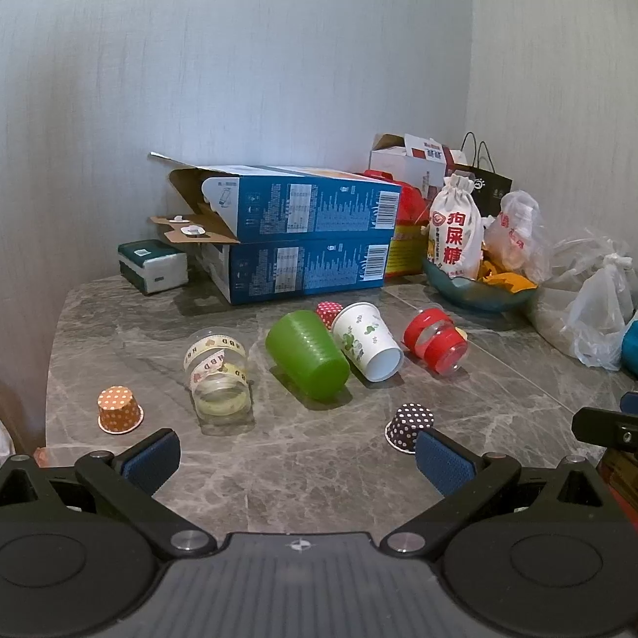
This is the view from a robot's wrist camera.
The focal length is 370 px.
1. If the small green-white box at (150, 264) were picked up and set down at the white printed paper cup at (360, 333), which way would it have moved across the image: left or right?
right
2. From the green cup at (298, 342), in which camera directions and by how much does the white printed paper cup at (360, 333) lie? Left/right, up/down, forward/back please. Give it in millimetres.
71 mm right; 11 mm up; 30 mm forward
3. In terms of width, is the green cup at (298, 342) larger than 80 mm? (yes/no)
no
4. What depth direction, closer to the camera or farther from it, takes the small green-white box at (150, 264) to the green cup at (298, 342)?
closer
